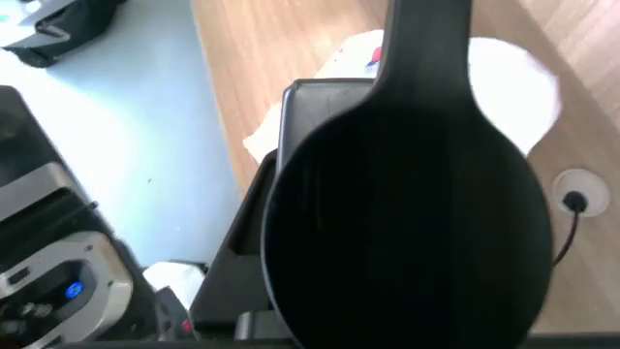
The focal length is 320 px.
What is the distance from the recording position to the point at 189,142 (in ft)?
4.335

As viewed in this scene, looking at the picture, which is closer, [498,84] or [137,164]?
[498,84]

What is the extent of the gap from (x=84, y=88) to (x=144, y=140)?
1.497ft

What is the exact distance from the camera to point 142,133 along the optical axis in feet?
4.504

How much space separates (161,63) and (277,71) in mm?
1216

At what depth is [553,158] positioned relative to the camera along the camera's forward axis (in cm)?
38.1

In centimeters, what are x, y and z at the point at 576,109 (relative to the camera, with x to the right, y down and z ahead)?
(33.9, -7.9, 39.3)

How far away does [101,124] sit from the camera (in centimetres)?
142.3

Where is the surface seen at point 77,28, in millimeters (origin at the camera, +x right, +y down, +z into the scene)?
(-1057, -662, 1456)

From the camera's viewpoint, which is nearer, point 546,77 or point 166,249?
point 546,77

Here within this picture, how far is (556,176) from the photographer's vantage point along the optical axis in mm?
374

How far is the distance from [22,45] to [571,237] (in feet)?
6.509

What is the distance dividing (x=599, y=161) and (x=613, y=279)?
134 mm

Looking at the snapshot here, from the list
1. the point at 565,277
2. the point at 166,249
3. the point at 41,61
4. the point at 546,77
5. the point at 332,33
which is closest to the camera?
the point at 546,77

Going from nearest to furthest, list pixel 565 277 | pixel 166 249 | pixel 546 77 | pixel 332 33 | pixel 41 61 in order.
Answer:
pixel 546 77 → pixel 565 277 → pixel 332 33 → pixel 166 249 → pixel 41 61

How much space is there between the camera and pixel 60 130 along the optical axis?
4.768ft

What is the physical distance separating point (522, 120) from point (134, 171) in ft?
4.581

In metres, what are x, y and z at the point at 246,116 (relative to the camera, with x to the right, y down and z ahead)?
(-0.090, -0.082, 0.470)

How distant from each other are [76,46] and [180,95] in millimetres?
629

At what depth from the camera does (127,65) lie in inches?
58.73

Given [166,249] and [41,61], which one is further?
[41,61]

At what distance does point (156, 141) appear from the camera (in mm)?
1350

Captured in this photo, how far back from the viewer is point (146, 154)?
1.341m
